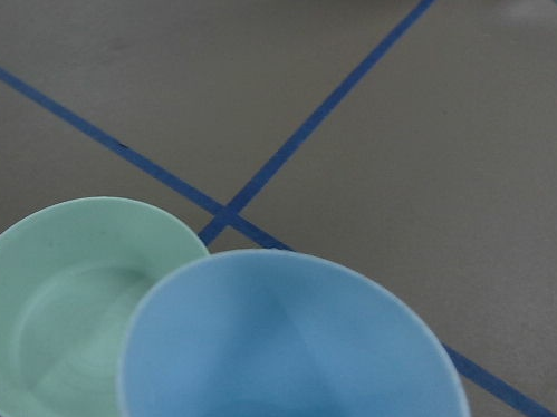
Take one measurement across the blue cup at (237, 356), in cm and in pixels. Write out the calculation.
Actual size ≈ 8.2 cm
Endpoints: (121, 356), (448, 356)
Apparent size = 448 - 121 = 327 px
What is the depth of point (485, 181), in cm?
35.1
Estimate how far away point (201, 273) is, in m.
0.139
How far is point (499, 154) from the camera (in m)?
0.367
